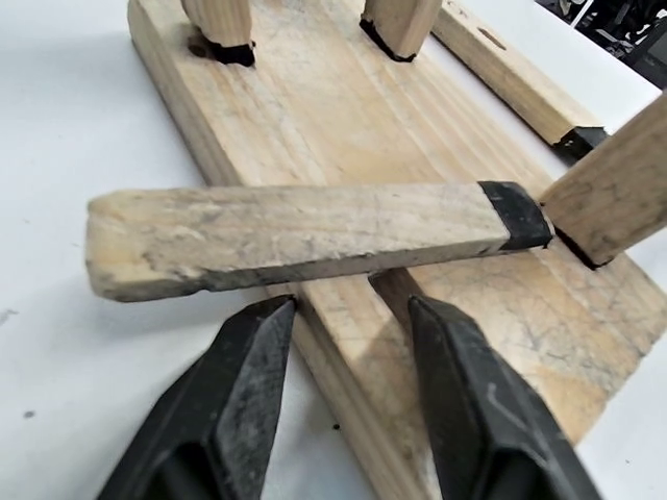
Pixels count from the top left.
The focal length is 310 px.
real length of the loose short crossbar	6 inches
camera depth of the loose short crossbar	4 inches
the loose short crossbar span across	1 inch
